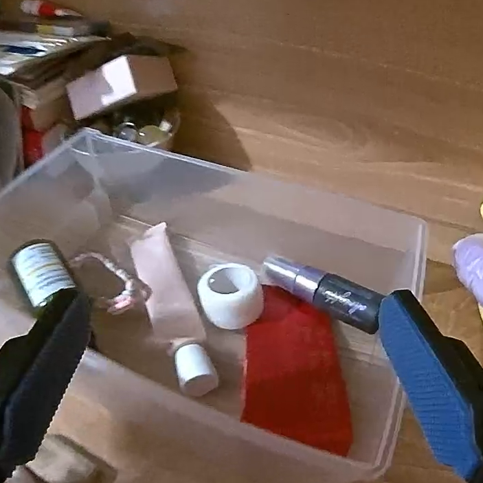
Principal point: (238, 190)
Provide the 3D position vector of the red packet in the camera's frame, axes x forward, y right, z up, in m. (0.203, 0.033, -0.108)
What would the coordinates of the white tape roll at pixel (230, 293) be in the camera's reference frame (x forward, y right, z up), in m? (0.269, -0.001, -0.069)
